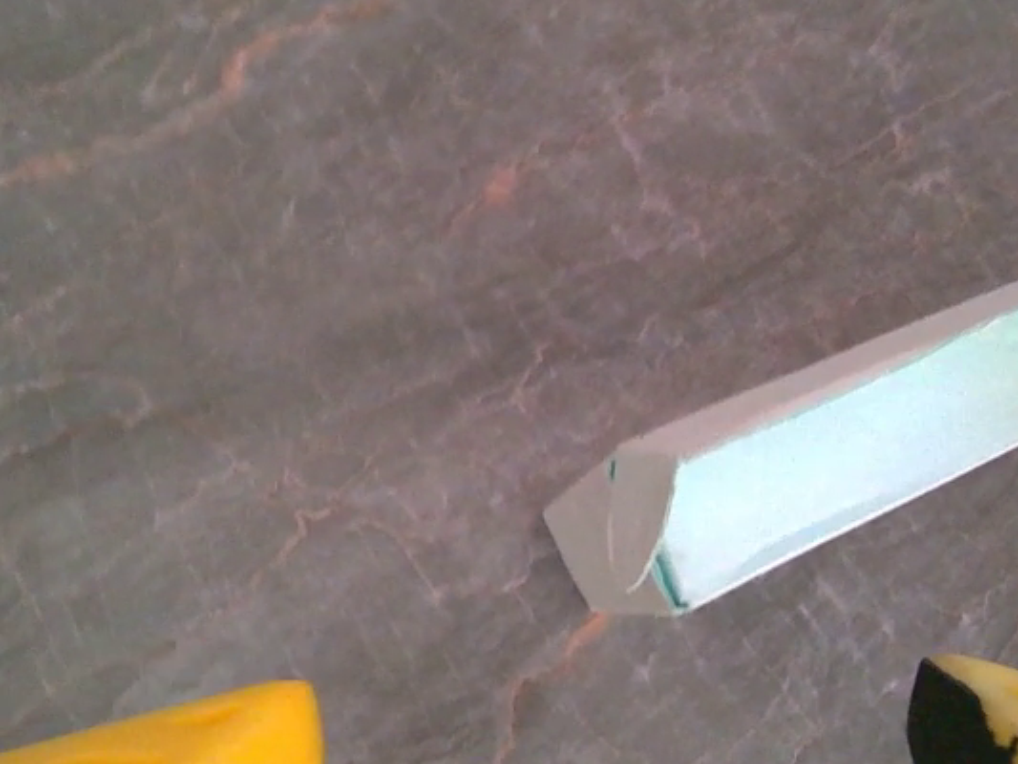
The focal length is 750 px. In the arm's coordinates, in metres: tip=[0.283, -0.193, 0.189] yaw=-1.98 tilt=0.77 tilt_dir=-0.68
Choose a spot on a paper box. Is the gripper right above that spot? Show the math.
Paper box: at (784, 488)
Going straight down, the gripper lands at: (488, 664)
Error right in the picture ≈ 0.064 m
Error up in the picture ≈ 0.044 m
Picture right, in the arm's axes = (cos(yaw), sin(yaw)) = (cos(-1.98), sin(-1.98)) = (-0.398, -0.917)
Picture up, in the arm's axes = (-sin(yaw), cos(yaw)) = (0.917, -0.398)
Move = error right * picture right + error up * picture up = 0.064 * (-0.398, -0.917) + 0.044 * (0.917, -0.398) = (0.015, -0.076) m
Goal = tip + move = (0.283, -0.193) + (0.015, -0.076) = (0.298, -0.269) m
Distance to move = sqrt(0.015^2 + (-0.076)^2) = 0.077 m
Lined up (within 0.02 m)? 0.077 >= 0.02, so no
